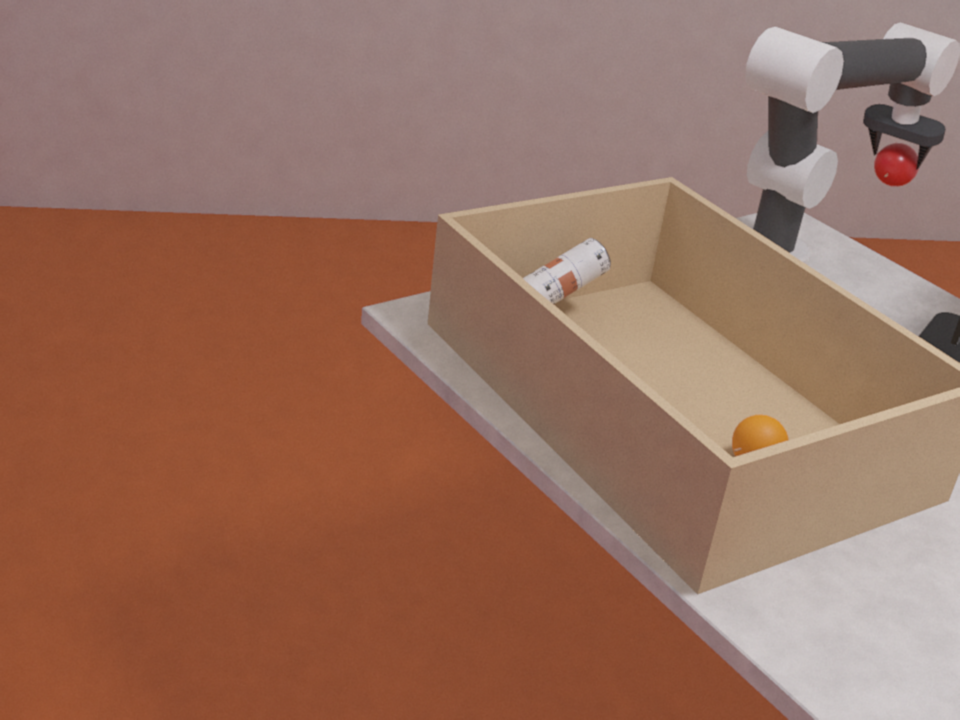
Tell me the distance from the viewpoint to the can at pixel (571, 270).
A) 1.03 m B) 1.73 m

B)

I'm trying to figure out if the point at (631, 256) or the point at (230, 327) is closer to the camera. Which?
A) the point at (230, 327) B) the point at (631, 256)

B)

What's the camera's distance to the point at (489, 323)?
A) 1.61 m B) 0.98 m

A)

Distance from camera: which is greater, the point at (417, 417) or the point at (160, 561)?
A) the point at (160, 561) B) the point at (417, 417)

B)

the depth at the point at (603, 161)?
A) 7.37 m B) 2.30 m C) 4.12 m D) 13.18 m

C)

What's the depth to the point at (612, 564)?
A) 4.80 m B) 2.79 m

B)

how far apart the point at (417, 417) and the can at pixel (571, 270)
A) 2.99 m B) 5.89 m C) 1.51 m

C)

If you measured straight from the point at (612, 564) to the point at (489, 323) with a ruler, what would you get?
A) 0.69 m B) 1.31 m

B)

